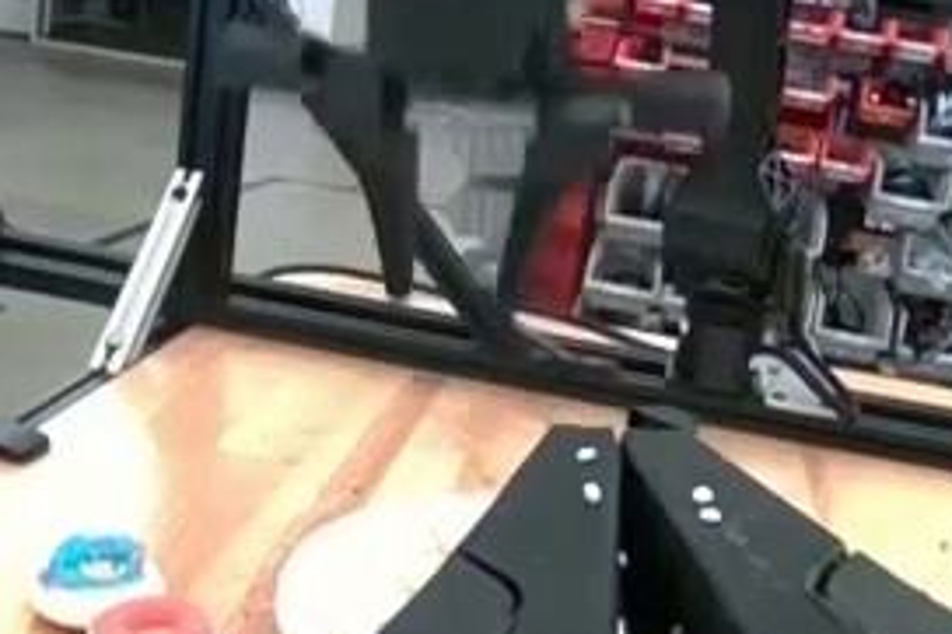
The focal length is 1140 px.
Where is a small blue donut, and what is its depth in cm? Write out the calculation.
Pixel: (96, 562)
Edge pixels: (50, 562), (145, 562)
Size in pixels = 145 - 50 = 95 px
Actual size ≈ 3.6 cm
Distance = focal length × actual size / size in pixels = 1140 × 3.6 / 95 = 43.2 cm
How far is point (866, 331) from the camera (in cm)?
223.4
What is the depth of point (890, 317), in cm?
220.4
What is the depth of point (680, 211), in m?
0.708
